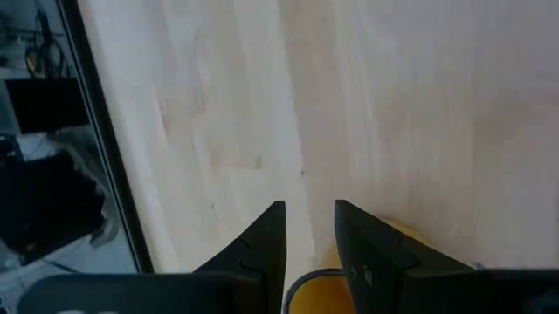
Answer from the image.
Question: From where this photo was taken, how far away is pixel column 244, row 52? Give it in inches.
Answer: ~10.9in.

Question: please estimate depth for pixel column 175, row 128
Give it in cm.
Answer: ~35.2cm.

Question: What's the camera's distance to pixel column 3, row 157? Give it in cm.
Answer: ~176.8cm.

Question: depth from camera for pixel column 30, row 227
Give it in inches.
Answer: ~66.6in.

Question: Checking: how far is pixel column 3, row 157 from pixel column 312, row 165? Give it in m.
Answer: ~2.330m.

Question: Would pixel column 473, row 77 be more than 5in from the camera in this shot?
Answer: Yep.

